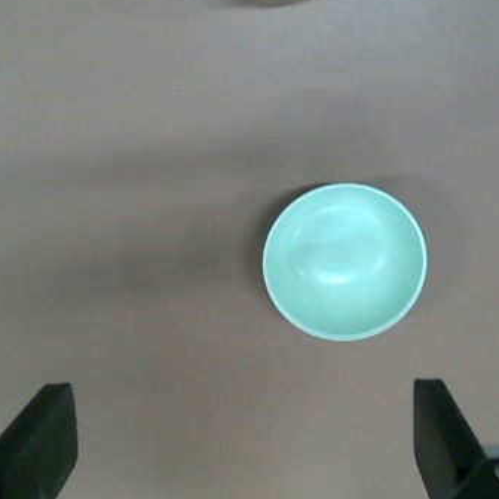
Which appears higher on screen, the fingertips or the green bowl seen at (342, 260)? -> the green bowl seen at (342, 260)
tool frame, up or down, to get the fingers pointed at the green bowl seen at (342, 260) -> down
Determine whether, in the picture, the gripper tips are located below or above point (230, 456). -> above
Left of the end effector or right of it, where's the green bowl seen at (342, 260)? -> right
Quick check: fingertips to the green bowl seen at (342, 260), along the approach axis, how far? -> 34.3 centimeters
